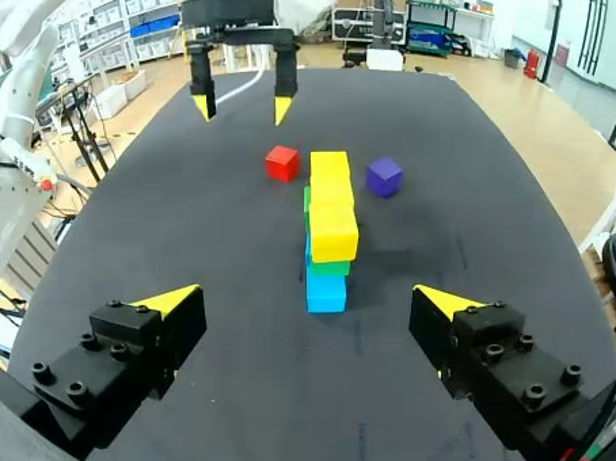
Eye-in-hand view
Looking at the picture, what's the actual width of the yellow cube located at (331, 223)?
=> 2.9 centimeters
Width of the blue cube located at (326, 290) please.
=> 2.9 centimeters
What's the grasp width for the purple cube located at (383, 172)?
=> 4.3 centimeters
